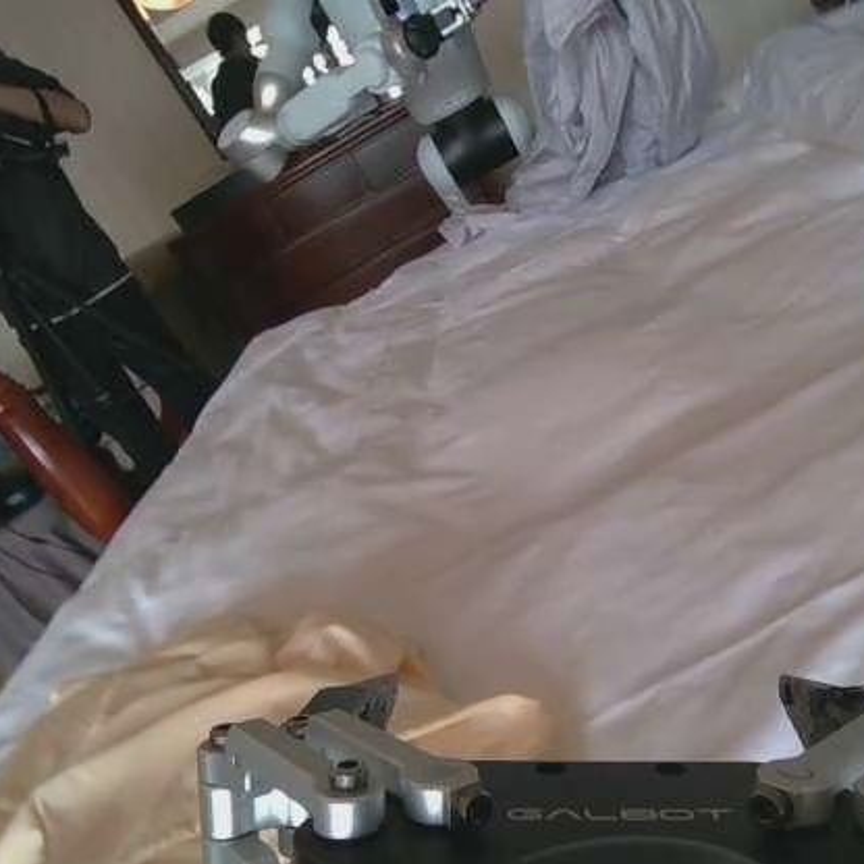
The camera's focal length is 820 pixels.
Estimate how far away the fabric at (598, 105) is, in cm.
130.3
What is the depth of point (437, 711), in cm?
41.7
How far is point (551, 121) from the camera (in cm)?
129.7
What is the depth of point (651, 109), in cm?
125.8
